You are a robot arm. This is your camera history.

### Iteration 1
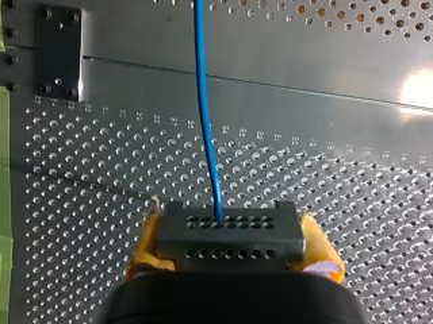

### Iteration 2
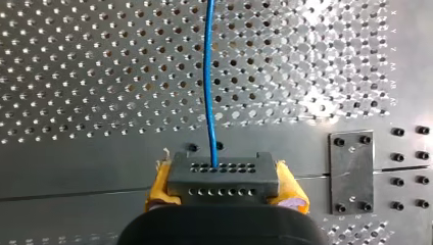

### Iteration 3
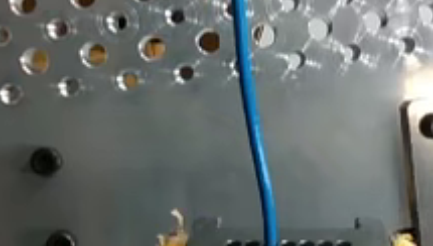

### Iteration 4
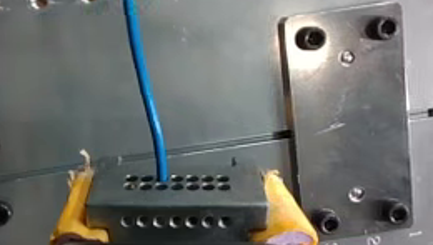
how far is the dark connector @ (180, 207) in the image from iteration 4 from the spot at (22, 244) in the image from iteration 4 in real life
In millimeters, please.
133 millimeters
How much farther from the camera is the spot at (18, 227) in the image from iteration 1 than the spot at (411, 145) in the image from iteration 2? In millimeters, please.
162 millimeters
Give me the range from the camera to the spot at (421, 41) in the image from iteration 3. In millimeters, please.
215 millimeters
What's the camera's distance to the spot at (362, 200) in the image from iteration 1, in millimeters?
466 millimeters
